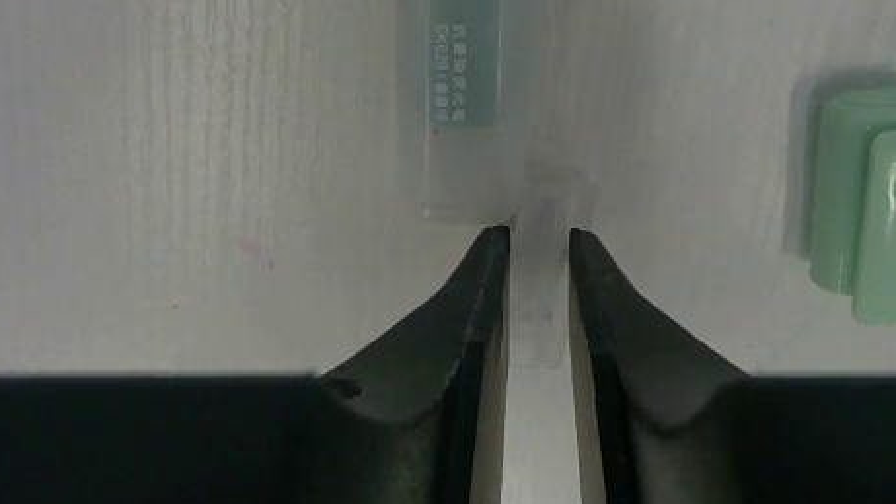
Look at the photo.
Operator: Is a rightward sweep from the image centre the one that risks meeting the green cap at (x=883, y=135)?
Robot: yes
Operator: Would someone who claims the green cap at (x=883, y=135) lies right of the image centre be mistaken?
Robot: no
